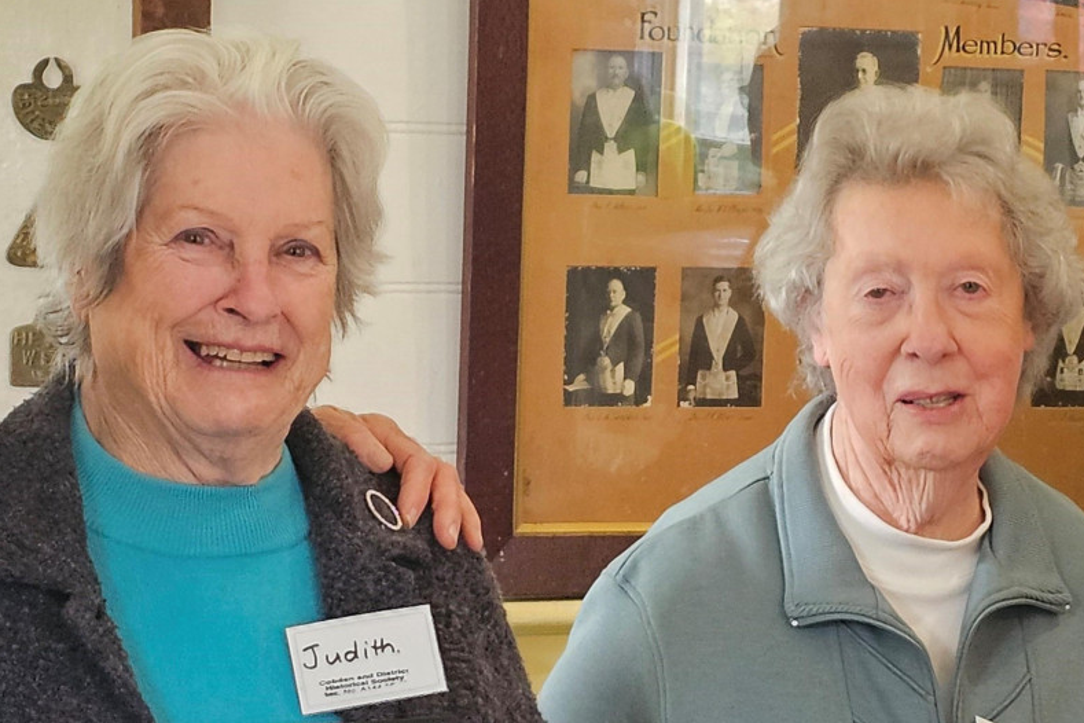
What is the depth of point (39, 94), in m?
2.715
